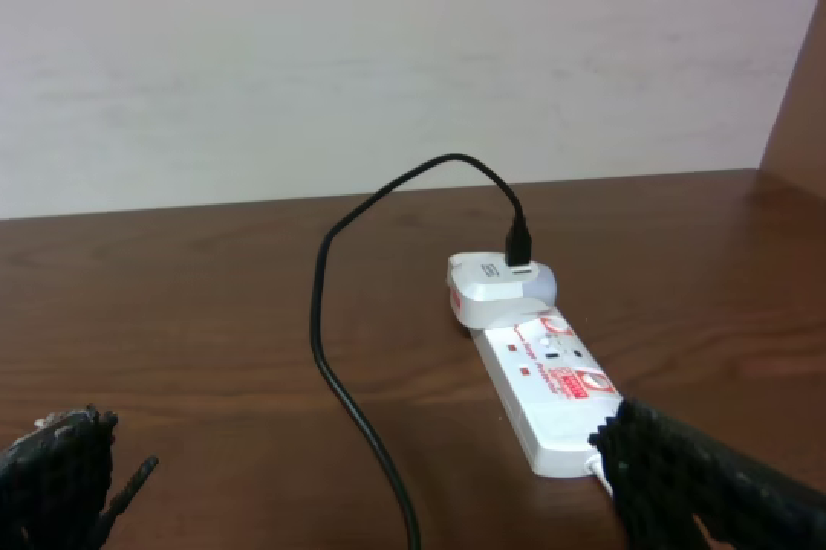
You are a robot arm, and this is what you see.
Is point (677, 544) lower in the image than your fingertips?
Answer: yes
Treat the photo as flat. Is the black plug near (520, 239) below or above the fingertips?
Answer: above
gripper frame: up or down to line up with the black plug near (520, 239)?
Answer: down
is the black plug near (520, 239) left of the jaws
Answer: no
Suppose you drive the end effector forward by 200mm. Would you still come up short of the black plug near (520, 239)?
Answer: yes
